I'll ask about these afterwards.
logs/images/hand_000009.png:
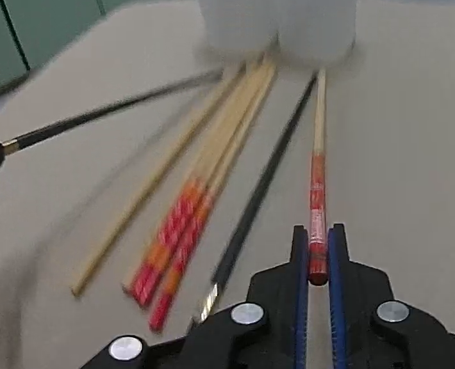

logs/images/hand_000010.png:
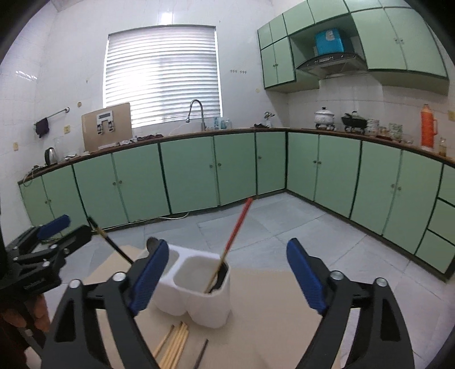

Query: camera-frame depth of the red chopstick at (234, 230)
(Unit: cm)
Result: Maybe 23.0 cm.
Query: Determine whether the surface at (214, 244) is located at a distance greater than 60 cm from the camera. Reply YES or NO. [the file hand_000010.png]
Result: YES
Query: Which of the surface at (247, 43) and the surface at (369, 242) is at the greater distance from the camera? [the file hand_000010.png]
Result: The surface at (247, 43), I'd say.
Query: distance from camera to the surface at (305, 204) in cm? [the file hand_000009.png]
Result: I'd say 22.9 cm.
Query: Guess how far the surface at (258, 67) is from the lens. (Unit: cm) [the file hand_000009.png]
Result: Maybe 34.9 cm.
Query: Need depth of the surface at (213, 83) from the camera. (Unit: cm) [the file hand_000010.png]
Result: Somewhere near 190.3 cm.
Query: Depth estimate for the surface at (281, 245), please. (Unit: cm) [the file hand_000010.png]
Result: I'd estimate 119.2 cm.
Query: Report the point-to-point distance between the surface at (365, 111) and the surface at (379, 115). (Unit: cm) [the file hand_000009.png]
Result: ~1.1 cm
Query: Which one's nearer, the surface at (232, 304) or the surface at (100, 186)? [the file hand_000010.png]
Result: The surface at (232, 304).
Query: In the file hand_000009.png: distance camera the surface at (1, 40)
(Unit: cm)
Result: About 151.4 cm from the camera.
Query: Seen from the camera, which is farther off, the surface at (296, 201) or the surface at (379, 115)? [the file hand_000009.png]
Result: The surface at (379, 115), I'd say.
